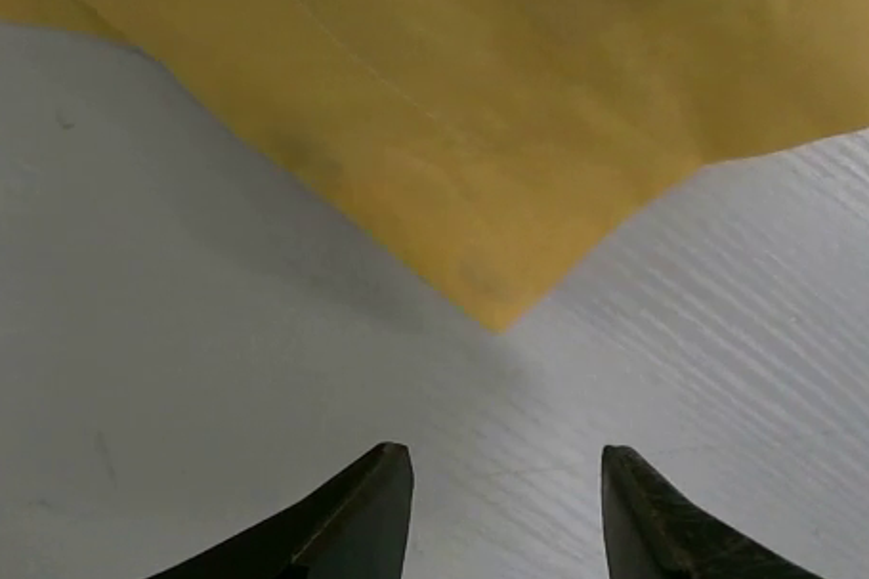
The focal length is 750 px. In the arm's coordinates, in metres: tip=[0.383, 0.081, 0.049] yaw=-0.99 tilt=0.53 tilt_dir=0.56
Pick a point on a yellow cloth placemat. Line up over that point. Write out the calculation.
Yellow cloth placemat: at (489, 81)
Spot straight below the gripper: (504, 396)
Gap right in the picture ≈ -0.002 m
Gap up in the picture ≈ 0.070 m
Picture right, in the arm's axes = (cos(yaw), sin(yaw)) = (cos(-0.99), sin(-0.99)) = (0.549, -0.836)
Picture up, in the arm's axes = (-sin(yaw), cos(yaw)) = (0.836, 0.549)
Move = gap right * picture right + gap up * picture up = -0.002 * (0.549, -0.836) + 0.070 * (0.836, 0.549) = (0.057, 0.040) m
New position = tip + move = (0.383, 0.081) + (0.057, 0.040) = (0.440, 0.121) m
Distance to move = sqrt(0.057^2 + 0.040^2) = 0.070 m
Lined up already (within 0.02 m)? 0.070 >= 0.02, so no
